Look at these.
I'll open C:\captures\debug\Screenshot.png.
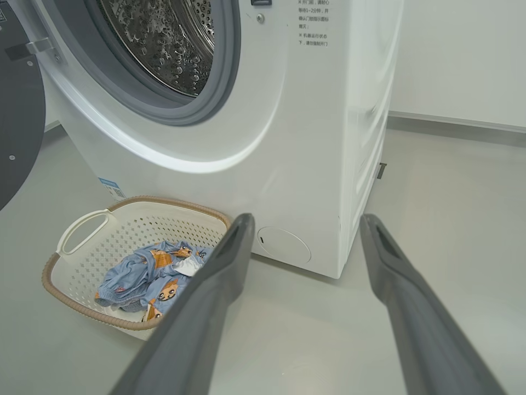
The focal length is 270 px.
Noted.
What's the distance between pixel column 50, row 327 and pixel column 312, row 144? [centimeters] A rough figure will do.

approx. 61 centimeters

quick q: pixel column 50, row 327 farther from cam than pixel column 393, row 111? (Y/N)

N

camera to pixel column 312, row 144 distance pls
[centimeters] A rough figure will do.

approx. 33 centimeters

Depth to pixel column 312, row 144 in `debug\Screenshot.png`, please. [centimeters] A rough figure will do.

approx. 33 centimeters

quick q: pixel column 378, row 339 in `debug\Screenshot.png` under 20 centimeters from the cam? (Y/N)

N

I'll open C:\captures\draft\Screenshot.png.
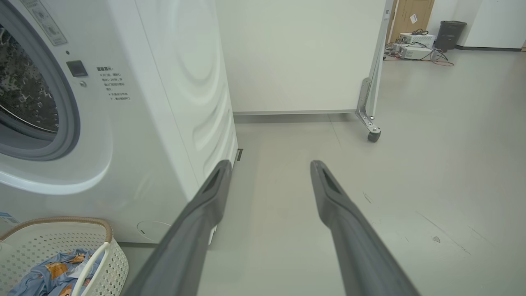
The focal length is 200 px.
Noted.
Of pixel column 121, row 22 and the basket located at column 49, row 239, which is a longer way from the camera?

the basket located at column 49, row 239

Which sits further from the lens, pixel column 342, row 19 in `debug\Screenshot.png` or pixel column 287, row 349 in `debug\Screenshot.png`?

pixel column 287, row 349 in `debug\Screenshot.png`

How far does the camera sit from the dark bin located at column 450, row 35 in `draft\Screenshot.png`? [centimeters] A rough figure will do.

approx. 203 centimeters

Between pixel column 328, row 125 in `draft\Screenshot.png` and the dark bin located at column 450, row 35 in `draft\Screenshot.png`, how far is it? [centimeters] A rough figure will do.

approx. 233 centimeters

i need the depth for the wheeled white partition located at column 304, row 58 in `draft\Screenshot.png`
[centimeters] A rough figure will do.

approx. 81 centimeters

